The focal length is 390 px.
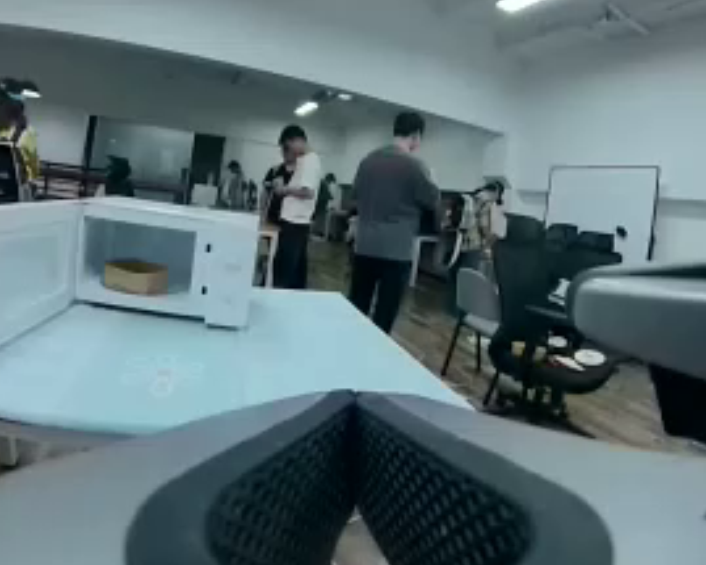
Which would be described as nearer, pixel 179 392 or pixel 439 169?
pixel 179 392

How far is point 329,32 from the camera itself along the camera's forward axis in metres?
3.277

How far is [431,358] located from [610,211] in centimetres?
213.6

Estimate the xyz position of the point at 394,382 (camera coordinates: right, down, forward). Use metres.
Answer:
(0.086, 0.209, 0.832)

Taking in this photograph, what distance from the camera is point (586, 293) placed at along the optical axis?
0.148 m

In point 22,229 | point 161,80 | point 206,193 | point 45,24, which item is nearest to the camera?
point 22,229

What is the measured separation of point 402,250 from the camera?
7.769 feet

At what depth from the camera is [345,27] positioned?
10.891 ft

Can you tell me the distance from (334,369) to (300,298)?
509 mm

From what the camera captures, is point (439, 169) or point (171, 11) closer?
point (171, 11)

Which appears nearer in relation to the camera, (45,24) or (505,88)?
(45,24)

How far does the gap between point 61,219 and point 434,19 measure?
4.240 m

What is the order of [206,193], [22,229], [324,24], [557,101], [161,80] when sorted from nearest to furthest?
1. [22,229]
2. [324,24]
3. [557,101]
4. [206,193]
5. [161,80]

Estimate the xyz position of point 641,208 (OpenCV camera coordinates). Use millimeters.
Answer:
(2519, -547, 2966)

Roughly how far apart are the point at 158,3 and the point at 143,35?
31.6 centimetres

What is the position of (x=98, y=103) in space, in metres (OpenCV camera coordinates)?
(-4.034, -2.639, 5.151)

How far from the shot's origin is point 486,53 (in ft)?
13.133

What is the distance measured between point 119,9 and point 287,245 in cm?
255.3

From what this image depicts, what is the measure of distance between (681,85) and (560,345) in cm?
268.3

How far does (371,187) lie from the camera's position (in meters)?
2.273

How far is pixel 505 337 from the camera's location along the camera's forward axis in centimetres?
202.2

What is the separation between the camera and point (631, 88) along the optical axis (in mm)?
3019

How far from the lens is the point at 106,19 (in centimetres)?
249.5
